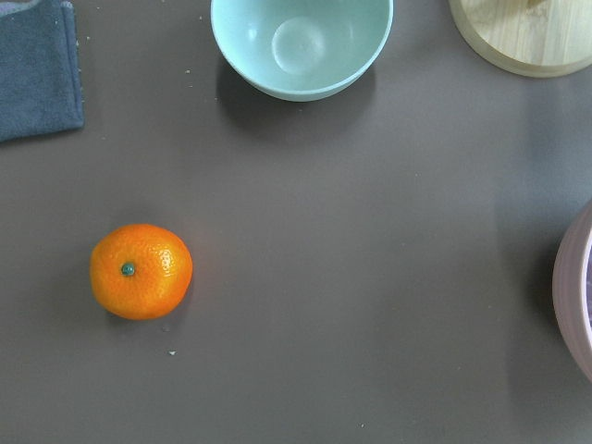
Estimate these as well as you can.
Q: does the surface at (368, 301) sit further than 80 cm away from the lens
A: no
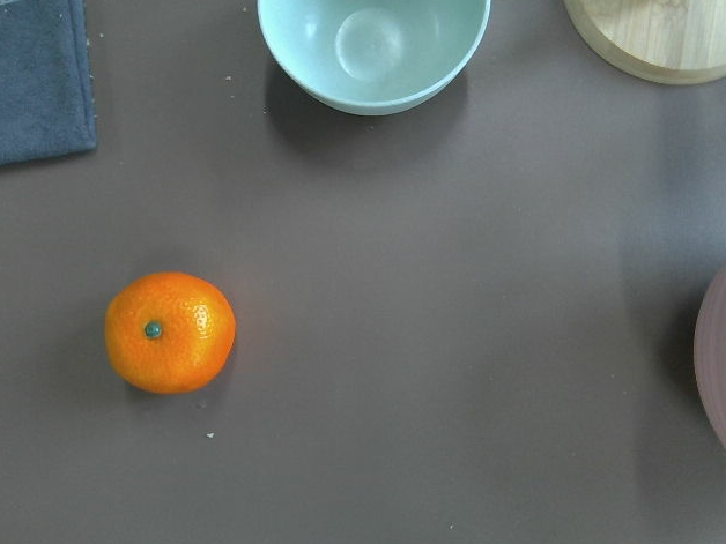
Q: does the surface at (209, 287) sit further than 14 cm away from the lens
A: yes
